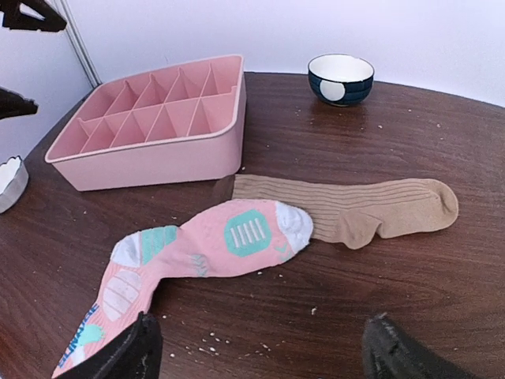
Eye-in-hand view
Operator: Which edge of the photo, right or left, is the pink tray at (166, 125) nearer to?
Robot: left
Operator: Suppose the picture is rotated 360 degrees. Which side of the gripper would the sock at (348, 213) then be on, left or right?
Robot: right
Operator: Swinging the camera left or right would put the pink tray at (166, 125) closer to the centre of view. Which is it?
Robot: left
